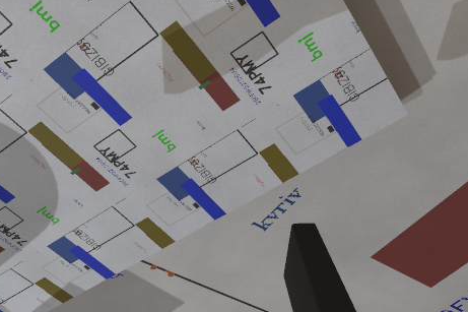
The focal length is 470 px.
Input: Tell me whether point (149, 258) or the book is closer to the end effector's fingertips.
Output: the book
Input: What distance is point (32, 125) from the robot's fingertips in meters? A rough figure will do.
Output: 0.07 m
